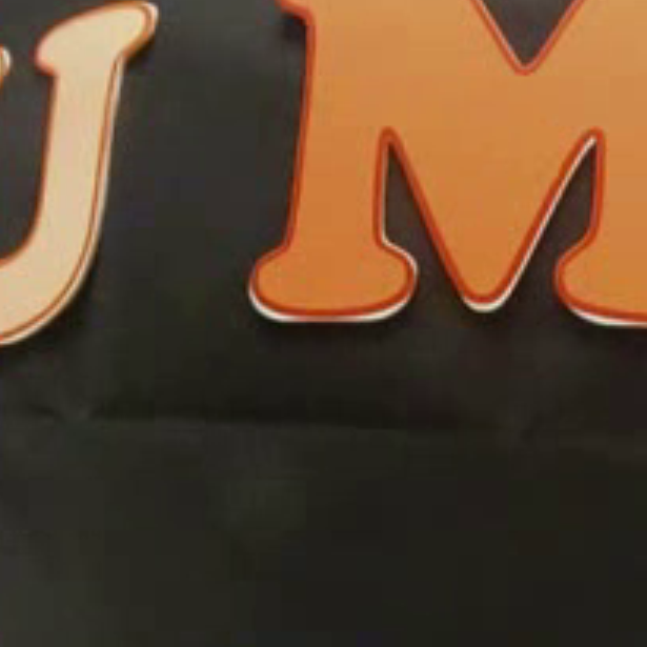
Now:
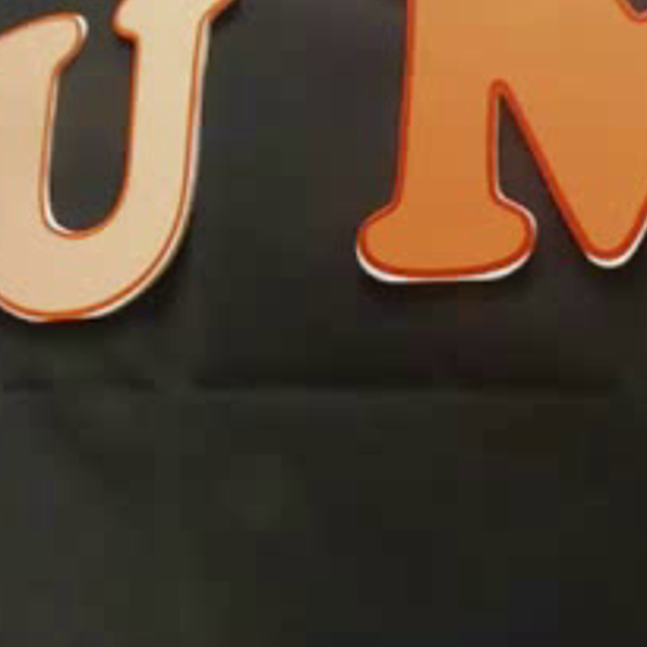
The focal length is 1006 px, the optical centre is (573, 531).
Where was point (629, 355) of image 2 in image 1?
[502, 394]
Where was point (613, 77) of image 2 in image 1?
[495, 127]
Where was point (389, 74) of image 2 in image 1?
[287, 118]
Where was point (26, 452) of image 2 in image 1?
out of view
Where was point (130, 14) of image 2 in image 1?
[51, 49]
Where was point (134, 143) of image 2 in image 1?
[48, 176]
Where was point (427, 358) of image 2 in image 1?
[311, 393]
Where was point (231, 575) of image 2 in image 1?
[124, 599]
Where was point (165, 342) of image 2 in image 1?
[68, 371]
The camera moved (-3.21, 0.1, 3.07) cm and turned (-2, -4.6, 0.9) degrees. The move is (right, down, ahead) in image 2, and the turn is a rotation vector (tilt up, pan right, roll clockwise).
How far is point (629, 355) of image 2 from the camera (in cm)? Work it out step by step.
In image 1: (502, 394)
Lens distortion: too large to triangulate
Depth by eye ≈ 60.9 cm
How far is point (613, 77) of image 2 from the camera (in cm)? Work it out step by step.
In image 1: (495, 127)
Lens distortion: too large to triangulate
Depth by eye ≈ 57.9 cm
